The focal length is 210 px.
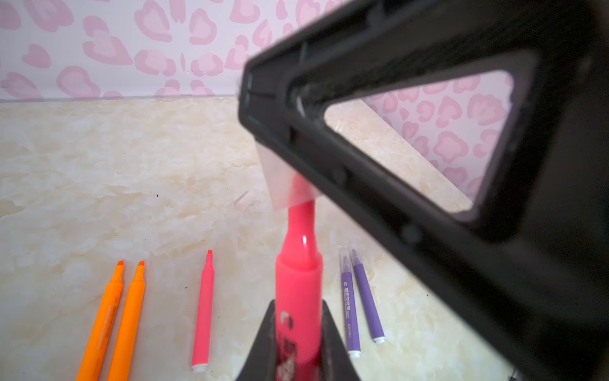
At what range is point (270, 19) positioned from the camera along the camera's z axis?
1.686 ft

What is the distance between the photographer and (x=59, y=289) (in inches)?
9.01

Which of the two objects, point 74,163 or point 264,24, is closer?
point 74,163

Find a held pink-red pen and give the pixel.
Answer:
[298, 274]

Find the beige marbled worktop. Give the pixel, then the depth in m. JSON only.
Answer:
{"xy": [98, 158], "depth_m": 0.338}

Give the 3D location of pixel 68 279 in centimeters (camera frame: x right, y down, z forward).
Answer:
(-25.3, 9.3, 23.6)

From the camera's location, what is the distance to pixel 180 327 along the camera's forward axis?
237mm

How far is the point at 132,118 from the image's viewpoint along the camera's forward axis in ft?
1.34

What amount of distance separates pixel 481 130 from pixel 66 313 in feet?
2.79

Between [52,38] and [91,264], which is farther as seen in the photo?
[52,38]

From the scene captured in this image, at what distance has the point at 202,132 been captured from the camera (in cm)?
44.1

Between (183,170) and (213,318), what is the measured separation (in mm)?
232

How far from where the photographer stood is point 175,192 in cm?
33.9

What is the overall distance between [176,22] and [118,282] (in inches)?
17.86

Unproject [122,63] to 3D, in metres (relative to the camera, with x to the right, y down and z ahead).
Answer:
(-0.348, -0.238, 0.427)

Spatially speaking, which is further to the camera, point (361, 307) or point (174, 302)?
point (361, 307)

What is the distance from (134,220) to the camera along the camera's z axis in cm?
29.5

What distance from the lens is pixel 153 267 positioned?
0.874 ft

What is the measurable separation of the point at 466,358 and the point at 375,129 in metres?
0.54
